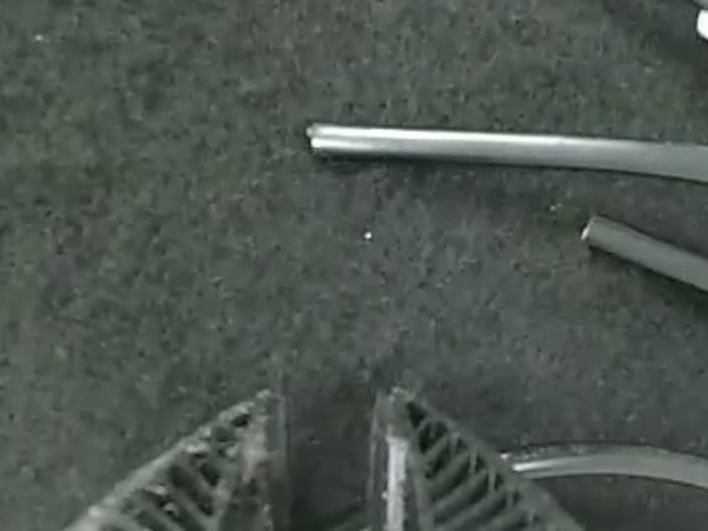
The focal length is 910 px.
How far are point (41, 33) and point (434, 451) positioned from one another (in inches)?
3.61

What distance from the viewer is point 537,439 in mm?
155

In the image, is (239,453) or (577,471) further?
(577,471)

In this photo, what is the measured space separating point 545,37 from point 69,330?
94mm

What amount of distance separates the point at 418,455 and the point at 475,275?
0.048 metres

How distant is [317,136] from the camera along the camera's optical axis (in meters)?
0.152

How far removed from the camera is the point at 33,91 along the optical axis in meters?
0.148

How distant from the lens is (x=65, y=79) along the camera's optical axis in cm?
14.9

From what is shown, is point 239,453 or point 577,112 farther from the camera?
point 577,112

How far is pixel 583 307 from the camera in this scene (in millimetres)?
159

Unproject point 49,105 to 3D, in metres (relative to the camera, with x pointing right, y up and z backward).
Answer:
(-0.049, 0.025, -0.149)

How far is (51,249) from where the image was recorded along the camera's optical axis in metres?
0.148

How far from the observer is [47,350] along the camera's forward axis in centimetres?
14.8

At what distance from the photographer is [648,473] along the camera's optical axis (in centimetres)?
15.0

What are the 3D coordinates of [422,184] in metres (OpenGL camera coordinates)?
(0.012, 0.014, -0.156)

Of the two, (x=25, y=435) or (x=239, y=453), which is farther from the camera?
(x=25, y=435)

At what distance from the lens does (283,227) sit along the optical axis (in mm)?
153

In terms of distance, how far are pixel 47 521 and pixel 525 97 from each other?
106 mm

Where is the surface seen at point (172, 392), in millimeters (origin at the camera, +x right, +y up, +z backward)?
(-30, -21, -151)

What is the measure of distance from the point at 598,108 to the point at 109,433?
3.90 inches
